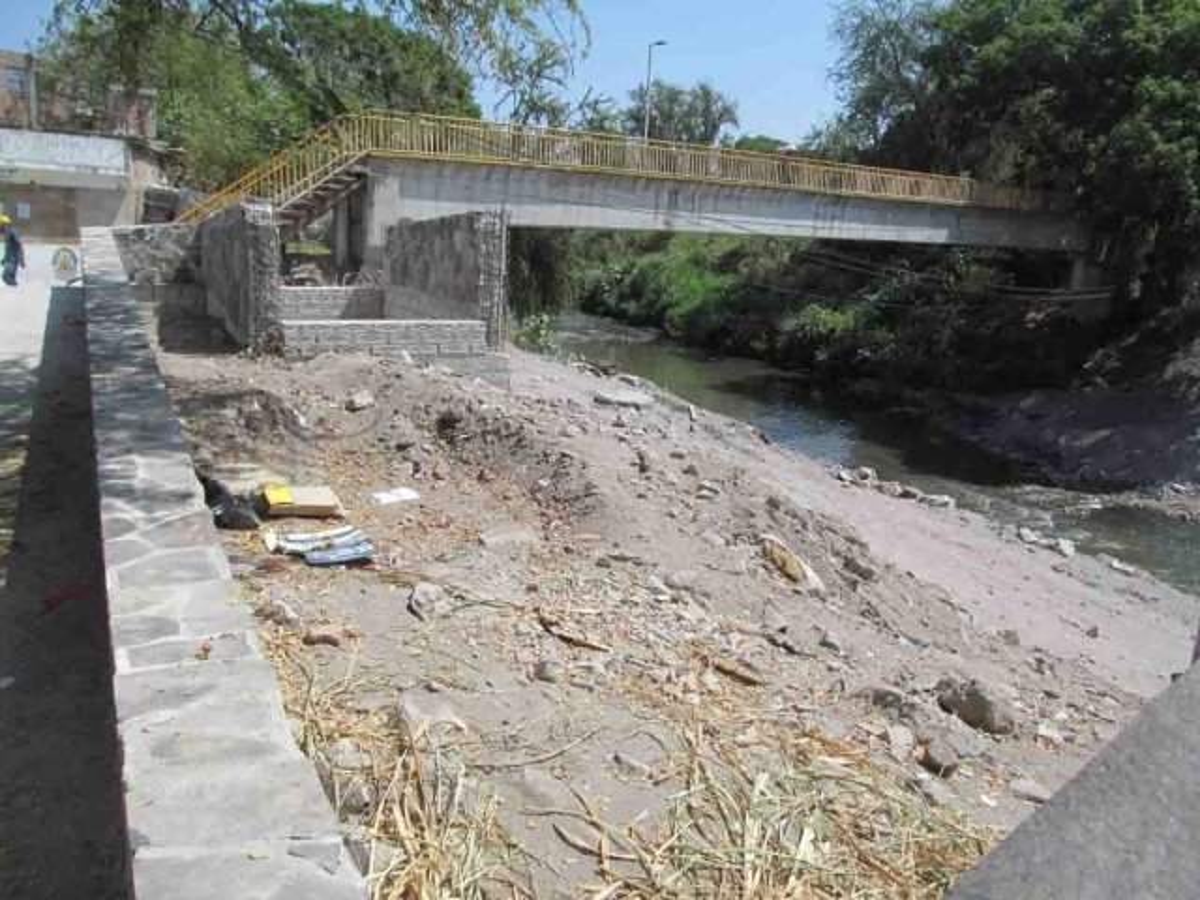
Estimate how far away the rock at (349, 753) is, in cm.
327.0
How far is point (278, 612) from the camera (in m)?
4.391
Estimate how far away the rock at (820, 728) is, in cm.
435.2
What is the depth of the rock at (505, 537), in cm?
631.6
